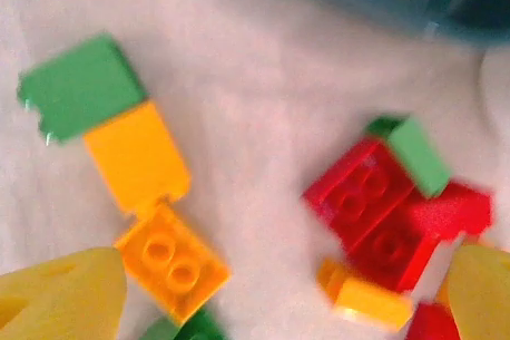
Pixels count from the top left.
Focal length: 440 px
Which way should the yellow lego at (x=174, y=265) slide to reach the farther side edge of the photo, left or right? right
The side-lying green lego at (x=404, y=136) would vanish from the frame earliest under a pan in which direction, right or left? left
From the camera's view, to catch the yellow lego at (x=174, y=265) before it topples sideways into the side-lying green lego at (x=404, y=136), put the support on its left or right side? right
